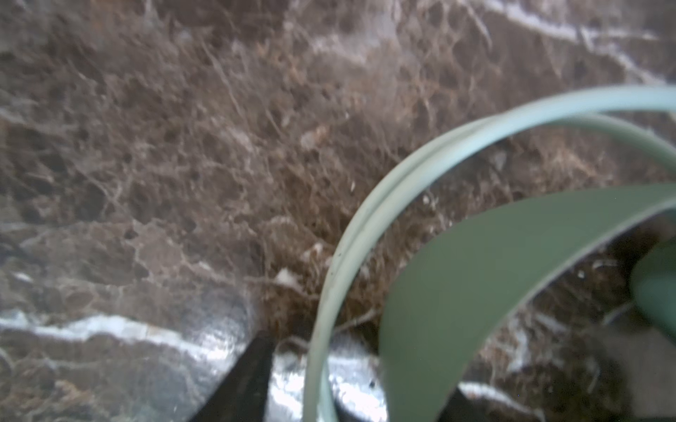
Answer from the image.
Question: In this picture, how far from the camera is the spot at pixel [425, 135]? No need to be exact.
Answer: about 10 cm

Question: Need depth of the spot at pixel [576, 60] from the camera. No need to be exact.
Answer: about 11 cm

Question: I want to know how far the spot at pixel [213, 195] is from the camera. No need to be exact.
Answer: about 9 cm

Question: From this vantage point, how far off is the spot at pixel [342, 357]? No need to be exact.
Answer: about 10 cm

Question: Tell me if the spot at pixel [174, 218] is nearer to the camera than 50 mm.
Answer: no

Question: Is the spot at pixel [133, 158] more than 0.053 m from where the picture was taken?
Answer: yes

